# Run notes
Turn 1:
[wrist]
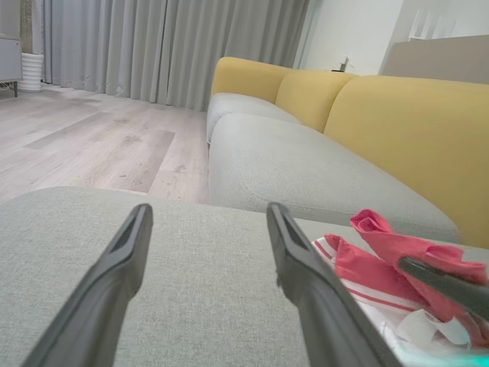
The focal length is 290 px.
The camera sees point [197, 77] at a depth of 135.6in.
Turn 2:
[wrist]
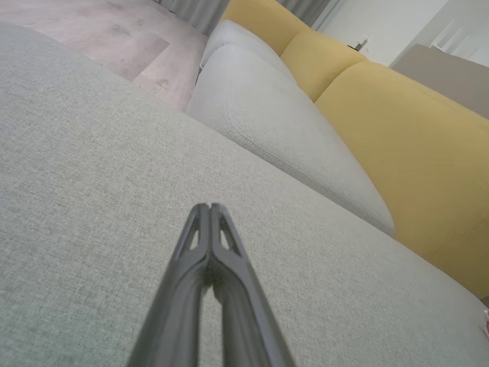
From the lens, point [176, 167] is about 10.2in away.
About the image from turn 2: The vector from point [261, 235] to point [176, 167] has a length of 3.9in.
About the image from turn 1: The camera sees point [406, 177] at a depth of 39.0in.
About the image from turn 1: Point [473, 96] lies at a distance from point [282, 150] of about 21.3in.
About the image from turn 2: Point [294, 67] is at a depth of 83.9in.
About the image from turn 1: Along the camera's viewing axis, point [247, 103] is 83.3in out.
